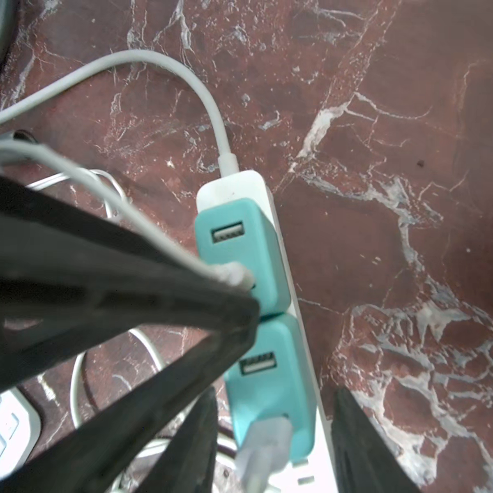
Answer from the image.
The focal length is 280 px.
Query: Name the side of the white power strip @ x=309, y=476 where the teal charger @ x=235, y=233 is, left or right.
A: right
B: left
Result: B
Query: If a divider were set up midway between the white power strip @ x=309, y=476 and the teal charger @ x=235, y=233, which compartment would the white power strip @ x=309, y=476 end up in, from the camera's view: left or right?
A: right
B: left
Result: A
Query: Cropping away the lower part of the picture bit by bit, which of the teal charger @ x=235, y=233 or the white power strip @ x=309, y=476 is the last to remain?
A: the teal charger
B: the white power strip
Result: A
